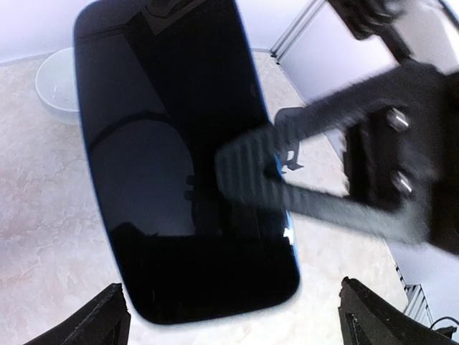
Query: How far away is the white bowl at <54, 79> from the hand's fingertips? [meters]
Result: 0.333 meters.
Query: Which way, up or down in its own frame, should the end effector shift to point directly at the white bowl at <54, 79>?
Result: Up.
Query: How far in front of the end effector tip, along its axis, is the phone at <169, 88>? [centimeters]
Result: 2.9 centimeters.
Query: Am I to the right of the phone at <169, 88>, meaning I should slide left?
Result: Yep.
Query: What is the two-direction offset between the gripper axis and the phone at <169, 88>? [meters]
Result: Left by 0.023 meters, then up by 0.076 meters.
